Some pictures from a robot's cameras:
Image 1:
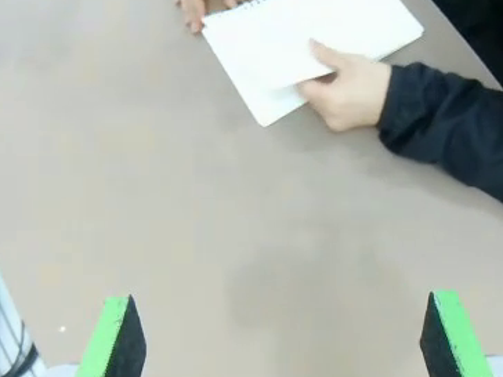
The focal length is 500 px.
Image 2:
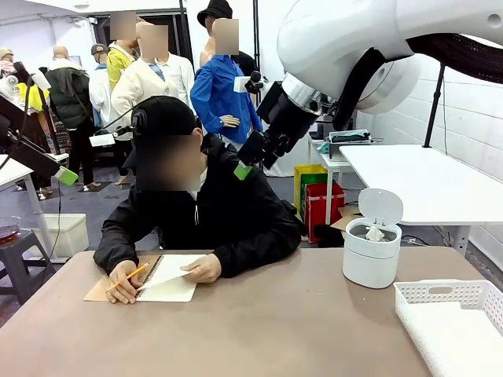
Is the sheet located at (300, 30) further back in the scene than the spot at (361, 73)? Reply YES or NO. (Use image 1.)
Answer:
YES.
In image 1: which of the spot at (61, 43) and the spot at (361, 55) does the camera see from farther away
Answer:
spot at (61, 43)
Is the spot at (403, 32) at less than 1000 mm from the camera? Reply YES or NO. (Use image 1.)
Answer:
YES.
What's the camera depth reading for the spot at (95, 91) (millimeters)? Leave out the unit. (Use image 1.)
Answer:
566
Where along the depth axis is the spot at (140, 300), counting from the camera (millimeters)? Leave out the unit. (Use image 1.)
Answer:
511
